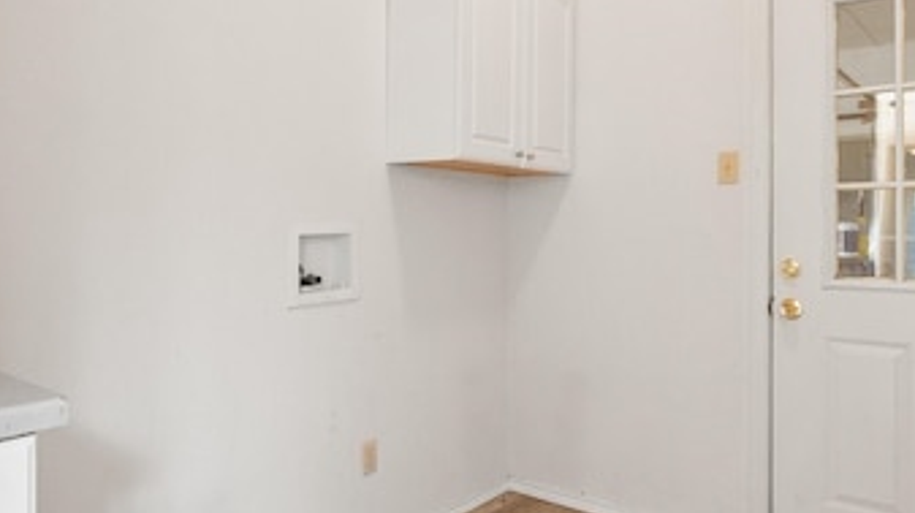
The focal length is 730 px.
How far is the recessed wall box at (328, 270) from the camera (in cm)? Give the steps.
Endpoints: (327, 225), (327, 303)
Real size ≈ 25.2 cm
Size in the image = 303 - 225 = 78 px
Distance = focal length * real size / size in the image = 730 * 25.2 / 78 = 235.8 cm
